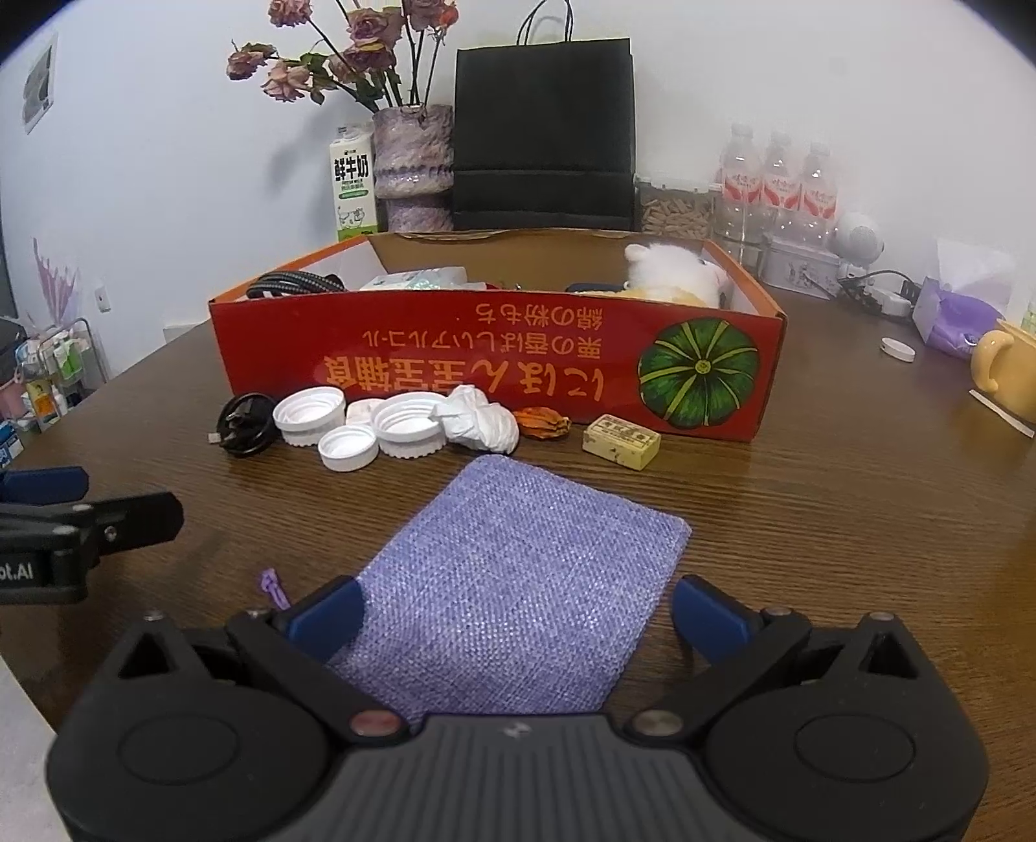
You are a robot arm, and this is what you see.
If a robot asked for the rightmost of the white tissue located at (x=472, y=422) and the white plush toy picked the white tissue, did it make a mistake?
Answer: yes
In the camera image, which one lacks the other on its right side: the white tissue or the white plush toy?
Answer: the white plush toy
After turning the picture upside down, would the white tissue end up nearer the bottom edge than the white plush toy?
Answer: no
